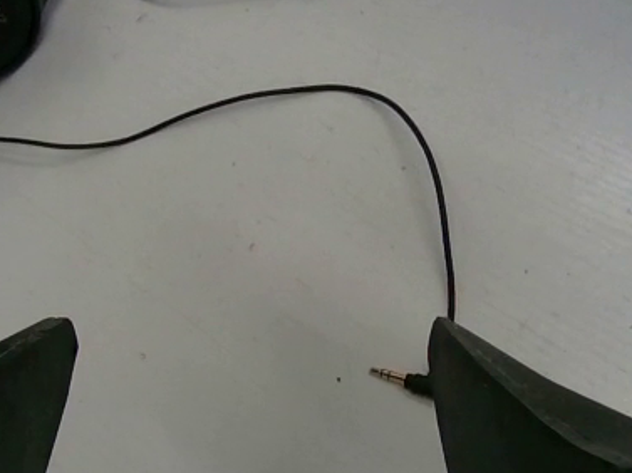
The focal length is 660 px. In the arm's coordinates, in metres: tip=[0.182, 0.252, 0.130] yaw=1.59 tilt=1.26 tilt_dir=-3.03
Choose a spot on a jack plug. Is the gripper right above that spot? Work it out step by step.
Jack plug: at (398, 379)
Going straight down, the gripper lands at: (346, 409)
Error right in the image ~ 0.020 m
Error up in the image ~ 0.010 m
Image right, in the arm's axes = (cos(yaw), sin(yaw)) = (cos(1.59), sin(1.59)) = (-0.019, 1.000)
Image up, in the arm's axes = (-sin(yaw), cos(yaw)) = (-1.000, -0.019)
Move = error right * image right + error up * image up = 0.020 * (-0.019, 1.000) + 0.010 * (-1.000, -0.019) = (-0.010, 0.020) m
Goal = tip + move = (0.182, 0.252) + (-0.010, 0.020) = (0.172, 0.272) m
Length of the move = sqrt((-0.010)**2 + 0.020**2) = 0.022 m
Lined up (within 0.02 m)? 0.022 >= 0.02, so no
